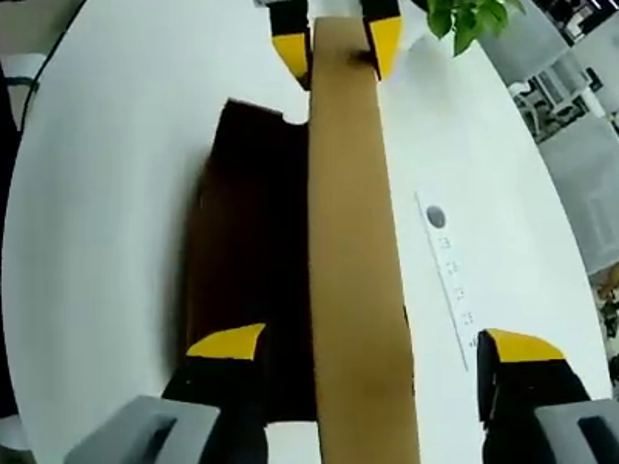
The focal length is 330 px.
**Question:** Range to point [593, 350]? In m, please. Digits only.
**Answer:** 0.591

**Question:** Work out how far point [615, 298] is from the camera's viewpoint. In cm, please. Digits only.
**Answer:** 175.5

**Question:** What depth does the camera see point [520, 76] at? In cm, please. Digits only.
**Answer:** 130.2

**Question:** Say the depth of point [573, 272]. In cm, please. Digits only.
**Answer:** 65.9

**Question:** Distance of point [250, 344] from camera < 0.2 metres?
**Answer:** yes

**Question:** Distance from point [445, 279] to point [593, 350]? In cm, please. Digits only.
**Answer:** 62.3

